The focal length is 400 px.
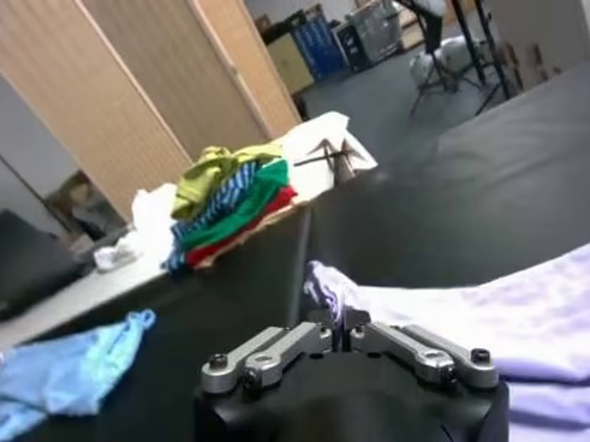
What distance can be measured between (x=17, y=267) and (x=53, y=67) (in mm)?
1261

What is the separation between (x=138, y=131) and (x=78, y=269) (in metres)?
1.224

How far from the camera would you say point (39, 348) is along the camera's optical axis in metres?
0.784

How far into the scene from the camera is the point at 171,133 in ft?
7.369

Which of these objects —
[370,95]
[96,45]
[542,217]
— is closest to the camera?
[542,217]

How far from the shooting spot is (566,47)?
123.3 cm

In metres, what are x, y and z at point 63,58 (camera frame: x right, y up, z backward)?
(-1.103, 0.776, -1.949)

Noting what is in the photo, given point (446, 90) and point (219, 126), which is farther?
point (446, 90)

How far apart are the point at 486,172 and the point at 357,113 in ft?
12.957

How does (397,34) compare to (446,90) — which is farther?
(397,34)

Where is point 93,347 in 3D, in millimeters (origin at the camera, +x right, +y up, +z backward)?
(-296, -187, -598)

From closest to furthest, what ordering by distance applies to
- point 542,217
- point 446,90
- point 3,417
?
point 542,217 < point 3,417 < point 446,90

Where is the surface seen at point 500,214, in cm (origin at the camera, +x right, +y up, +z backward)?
(20.2, 0.6, -37.3)

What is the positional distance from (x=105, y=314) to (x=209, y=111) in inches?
61.53

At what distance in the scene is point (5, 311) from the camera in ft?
4.023

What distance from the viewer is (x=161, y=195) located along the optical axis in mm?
1105

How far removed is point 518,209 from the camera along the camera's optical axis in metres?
0.365

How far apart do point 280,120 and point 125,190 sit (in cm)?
95.5

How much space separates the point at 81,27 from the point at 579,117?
219.2 centimetres

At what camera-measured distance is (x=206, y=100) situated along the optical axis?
83.09 inches

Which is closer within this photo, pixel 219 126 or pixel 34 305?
pixel 34 305

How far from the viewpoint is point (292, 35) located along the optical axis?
7.537 meters

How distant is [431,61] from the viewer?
10.528 feet
